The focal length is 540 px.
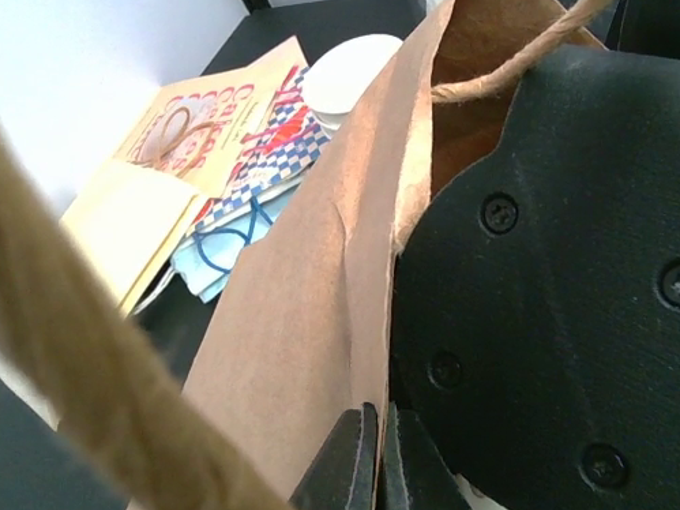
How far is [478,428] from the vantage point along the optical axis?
0.086 metres

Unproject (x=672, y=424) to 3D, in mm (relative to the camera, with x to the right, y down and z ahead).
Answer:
(44, 22, 67)

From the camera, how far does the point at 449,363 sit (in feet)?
0.296

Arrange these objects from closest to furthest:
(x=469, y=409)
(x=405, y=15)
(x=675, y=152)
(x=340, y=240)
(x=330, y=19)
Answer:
(x=675, y=152), (x=469, y=409), (x=340, y=240), (x=405, y=15), (x=330, y=19)

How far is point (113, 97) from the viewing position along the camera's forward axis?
746 mm

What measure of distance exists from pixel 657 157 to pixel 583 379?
0.106 ft

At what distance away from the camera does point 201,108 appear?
0.693 m

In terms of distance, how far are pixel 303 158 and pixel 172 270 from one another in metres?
0.179

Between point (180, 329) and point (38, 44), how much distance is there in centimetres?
40.2

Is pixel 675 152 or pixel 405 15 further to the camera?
pixel 405 15

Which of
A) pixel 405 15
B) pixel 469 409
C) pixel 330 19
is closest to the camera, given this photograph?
pixel 469 409

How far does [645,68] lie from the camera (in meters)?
0.069

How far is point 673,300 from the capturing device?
0.216 ft

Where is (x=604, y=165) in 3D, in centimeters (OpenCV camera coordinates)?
(3.7, -1.2, 7.1)

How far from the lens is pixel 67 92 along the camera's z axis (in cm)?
68.9

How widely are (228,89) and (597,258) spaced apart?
0.672 m

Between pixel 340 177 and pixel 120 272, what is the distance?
0.458m

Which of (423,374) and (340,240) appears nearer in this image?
(423,374)

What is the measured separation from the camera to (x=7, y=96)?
633 mm

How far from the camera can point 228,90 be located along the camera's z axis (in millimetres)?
683

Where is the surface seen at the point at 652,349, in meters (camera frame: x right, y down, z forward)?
(0.041, 0.013, 0.068)

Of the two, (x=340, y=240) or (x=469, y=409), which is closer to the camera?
(x=469, y=409)

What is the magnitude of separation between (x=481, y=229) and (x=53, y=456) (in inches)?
21.09
